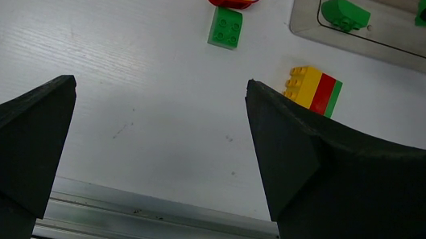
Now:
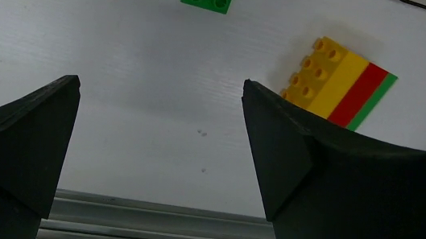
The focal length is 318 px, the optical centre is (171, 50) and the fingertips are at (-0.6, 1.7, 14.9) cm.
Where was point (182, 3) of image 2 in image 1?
[210, 45]
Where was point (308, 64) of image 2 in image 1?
[289, 82]
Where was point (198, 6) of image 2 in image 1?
[220, 43]
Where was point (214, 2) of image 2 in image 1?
[229, 39]
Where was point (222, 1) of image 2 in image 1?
[234, 38]
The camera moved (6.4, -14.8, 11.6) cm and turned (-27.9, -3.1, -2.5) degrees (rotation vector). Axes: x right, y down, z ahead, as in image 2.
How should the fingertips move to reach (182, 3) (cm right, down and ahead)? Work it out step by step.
Same point in image 1: (210, 45)
Lens distortion: small
Corrected for the turn = (210, 45) rotated by (27.9, 3.1, 2.5) degrees = (239, -123)
Parallax in y = -123 − 3 = -126 px
Pixels from centre = -123 − 50 = -173 px
Depth = (focal length × move down − pixels from centre × move ahead) / parallax = (318 × (-14.8) − (-173) × 11.6) / (-126) = (-4706.4 − (-2006.8)) / (-126) = -2699.6 / (-126) = 21.4 cm
Right of the camera = (x − centre x) × depth / focal length = (182 − 171) × 21.4 / 318 = 0.7 cm
Down from the camera = (y − centre y) × depth / focal length = (3 − 50) × 21.4 / 318 = -3.2 cm
From the fingertips = (right, down, depth) − fingertips = (0.7, -3.2, 21.4) − (-0.6, 1.7, 14.9) = (1.3, -4.9, 6.5) cm
Between the fingers? no
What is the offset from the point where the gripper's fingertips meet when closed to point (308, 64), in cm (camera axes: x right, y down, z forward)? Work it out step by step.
Same point in image 1: (289, 82)
Lens distortion: small
Corrected for the turn = (289, 82) rotated by (27.9, 3.1, 2.5) degrees = (320, -74)
Parallax in y = -74 − 64 = -138 px
Pixels from centre = -74 − 50 = -124 px
Depth = (focal length × move down − pixels from centre × move ahead) / parallax = (318 × (-14.8) − (-124) × 11.6) / (-138) = (-4706.4 − (-1438.4)) / (-138) = -3268 / (-138) = 23.7 cm
Right of the camera = (x − centre x) × depth / focal length = (308 − 171) × 23.7 / 318 = 10.2 cm
Down from the camera = (y − centre y) × depth / focal length = (64 − 50) × 23.7 / 318 = 1.0 cm
From the fingertips = (right, down, depth) − fingertips = (10.2, 1.0, 23.7) − (-0.6, 1.7, 14.9) = (10.8, -0.7, 8.8) cm
Between the fingers? no
